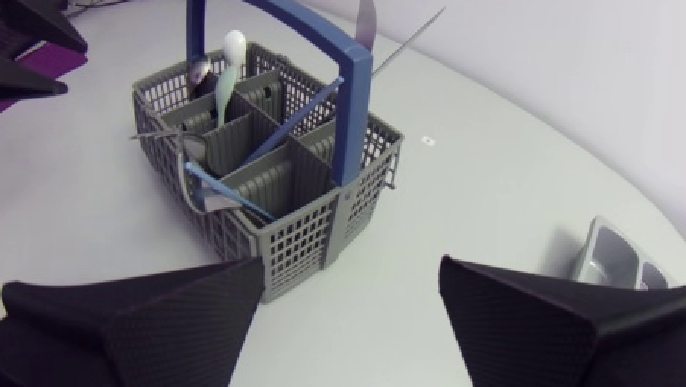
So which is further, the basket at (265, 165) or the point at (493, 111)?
point at (493, 111)
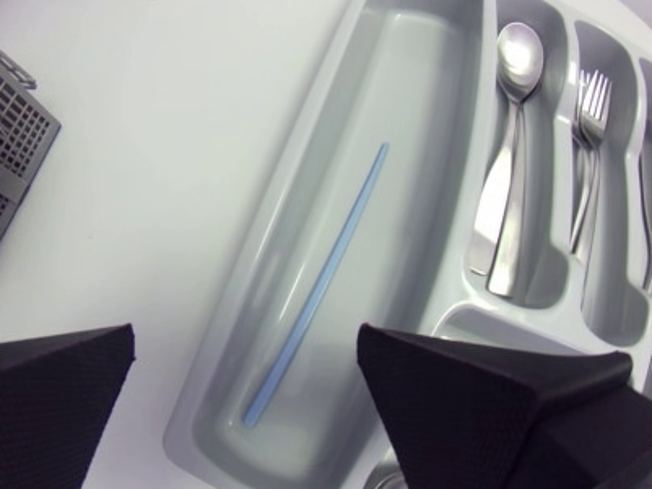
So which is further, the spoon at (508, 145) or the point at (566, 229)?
spoon at (508, 145)
